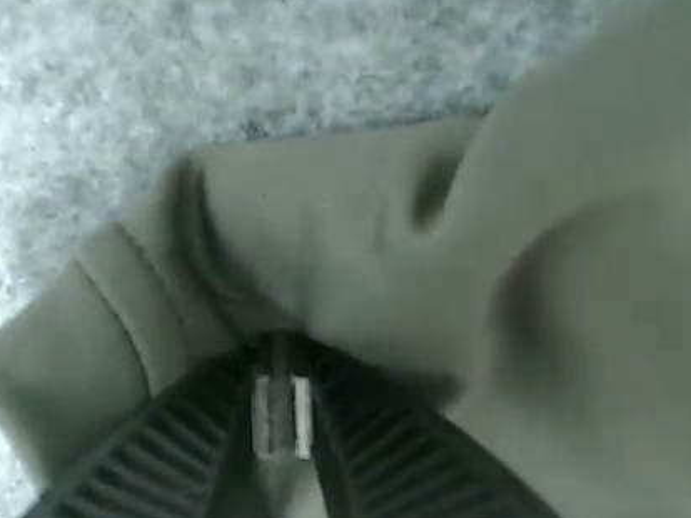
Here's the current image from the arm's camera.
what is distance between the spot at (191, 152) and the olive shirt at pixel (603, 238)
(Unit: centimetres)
6.0 cm
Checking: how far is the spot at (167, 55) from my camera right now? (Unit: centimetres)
10.3 cm
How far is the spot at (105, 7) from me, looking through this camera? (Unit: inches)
3.9 in
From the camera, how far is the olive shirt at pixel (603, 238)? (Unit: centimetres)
10.7 cm
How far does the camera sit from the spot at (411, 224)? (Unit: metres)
0.105 m
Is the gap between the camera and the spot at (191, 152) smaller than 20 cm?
yes
